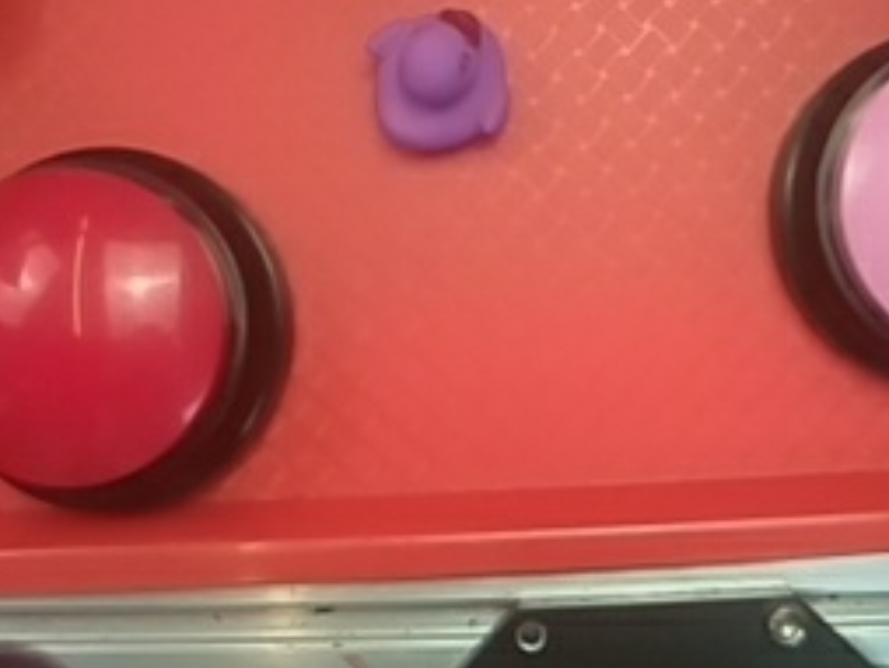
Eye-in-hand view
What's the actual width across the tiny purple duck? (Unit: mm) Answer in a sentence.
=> For the tiny purple duck, the width is 32 millimetres.
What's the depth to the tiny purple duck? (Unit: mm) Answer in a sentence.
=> The distance between the lens and the tiny purple duck is 279 millimetres.
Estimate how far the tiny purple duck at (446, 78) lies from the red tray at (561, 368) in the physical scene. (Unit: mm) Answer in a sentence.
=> distance from the red tray at (561, 368) to the tiny purple duck at (446, 78) is roughly 77 millimetres
